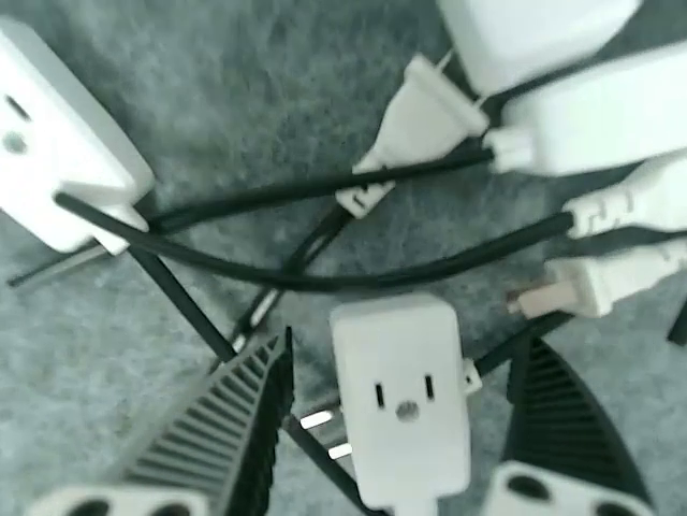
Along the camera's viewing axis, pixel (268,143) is 13.3 centimeters out.
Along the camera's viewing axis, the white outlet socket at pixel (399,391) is 11.5 centimeters out.
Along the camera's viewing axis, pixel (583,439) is 8.5 centimeters out.
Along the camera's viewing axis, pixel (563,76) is 12.9 centimeters out.
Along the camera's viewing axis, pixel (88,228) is 12.3 centimeters out.
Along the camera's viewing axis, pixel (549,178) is 13.5 centimeters out.
